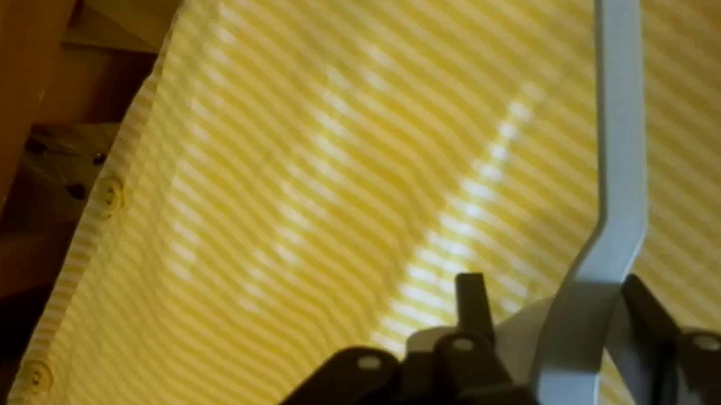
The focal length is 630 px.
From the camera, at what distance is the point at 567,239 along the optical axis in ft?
0.749

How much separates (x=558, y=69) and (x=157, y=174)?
0.587 feet

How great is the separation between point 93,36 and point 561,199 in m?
0.209

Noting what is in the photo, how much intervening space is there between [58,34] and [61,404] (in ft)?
0.637

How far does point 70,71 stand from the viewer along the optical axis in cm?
28.4

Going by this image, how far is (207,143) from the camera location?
0.917 ft

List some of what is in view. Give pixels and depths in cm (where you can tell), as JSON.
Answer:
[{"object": "coat hanger", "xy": [621, 96]}, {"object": "yellow bedding", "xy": [312, 139], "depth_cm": 25.8}]

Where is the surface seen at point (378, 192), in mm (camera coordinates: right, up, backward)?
(8, 4, -251)

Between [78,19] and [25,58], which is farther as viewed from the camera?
[78,19]

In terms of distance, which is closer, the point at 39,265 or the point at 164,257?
the point at 164,257

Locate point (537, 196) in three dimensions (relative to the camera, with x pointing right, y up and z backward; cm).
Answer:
(6.5, 0.2, -22.9)

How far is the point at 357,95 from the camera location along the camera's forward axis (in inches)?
9.72

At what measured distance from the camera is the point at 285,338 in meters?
0.278

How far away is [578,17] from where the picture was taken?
210 millimetres

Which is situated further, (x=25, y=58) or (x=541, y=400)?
(x=25, y=58)

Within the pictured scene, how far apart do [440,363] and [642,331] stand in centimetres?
5.2

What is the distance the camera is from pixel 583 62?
0.212 meters

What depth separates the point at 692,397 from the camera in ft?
0.344
